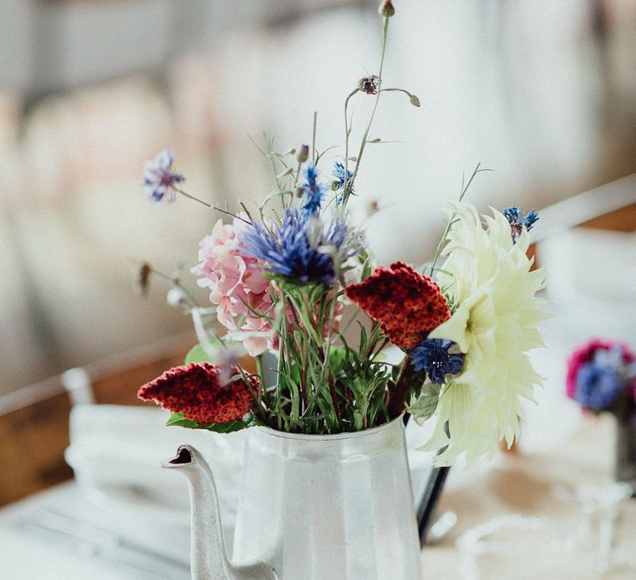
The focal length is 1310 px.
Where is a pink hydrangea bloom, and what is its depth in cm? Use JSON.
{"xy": [235, 284], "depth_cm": 79.5}
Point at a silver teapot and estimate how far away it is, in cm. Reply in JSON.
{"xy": [309, 509], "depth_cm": 79.6}
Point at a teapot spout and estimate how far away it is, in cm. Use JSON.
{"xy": [209, 524], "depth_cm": 81.2}
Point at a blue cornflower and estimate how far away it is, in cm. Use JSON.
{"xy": [303, 247], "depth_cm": 73.6}
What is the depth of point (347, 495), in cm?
79.6
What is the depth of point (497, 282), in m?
0.781
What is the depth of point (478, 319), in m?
0.779
